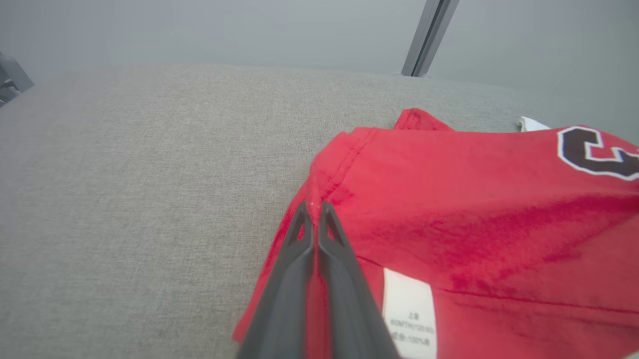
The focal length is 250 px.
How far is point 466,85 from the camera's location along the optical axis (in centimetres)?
33.2

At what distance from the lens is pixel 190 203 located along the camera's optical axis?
164 mm

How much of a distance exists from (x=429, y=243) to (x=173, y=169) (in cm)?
17.8

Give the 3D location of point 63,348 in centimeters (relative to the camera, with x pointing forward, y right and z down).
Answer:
(11.0, -12.1, 8.0)

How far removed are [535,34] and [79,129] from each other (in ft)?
2.704

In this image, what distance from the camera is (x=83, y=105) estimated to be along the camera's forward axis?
0.228 m

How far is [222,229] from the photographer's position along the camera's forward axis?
0.154 meters

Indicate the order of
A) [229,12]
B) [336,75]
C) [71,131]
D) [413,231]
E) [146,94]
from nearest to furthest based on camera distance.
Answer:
1. [413,231]
2. [71,131]
3. [146,94]
4. [336,75]
5. [229,12]

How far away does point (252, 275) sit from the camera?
0.138 metres

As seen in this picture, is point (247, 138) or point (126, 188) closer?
point (126, 188)

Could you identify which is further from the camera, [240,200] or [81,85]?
[81,85]

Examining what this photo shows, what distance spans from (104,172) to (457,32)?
66.3 centimetres

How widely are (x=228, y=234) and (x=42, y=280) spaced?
0.332ft

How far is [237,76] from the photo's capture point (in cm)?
28.7

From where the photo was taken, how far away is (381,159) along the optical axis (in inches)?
6.39

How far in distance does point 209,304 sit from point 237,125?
0.479ft

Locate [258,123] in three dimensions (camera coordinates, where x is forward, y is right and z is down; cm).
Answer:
(22.5, -5.5, -5.1)

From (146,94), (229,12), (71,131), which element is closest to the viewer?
(71,131)

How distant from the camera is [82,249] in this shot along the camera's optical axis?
0.457ft

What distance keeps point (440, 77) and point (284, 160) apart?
0.578m

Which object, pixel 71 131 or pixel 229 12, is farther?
pixel 229 12

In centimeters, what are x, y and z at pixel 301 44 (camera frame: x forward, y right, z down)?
(51.5, -3.8, -28.5)

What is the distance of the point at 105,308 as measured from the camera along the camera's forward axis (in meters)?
0.122
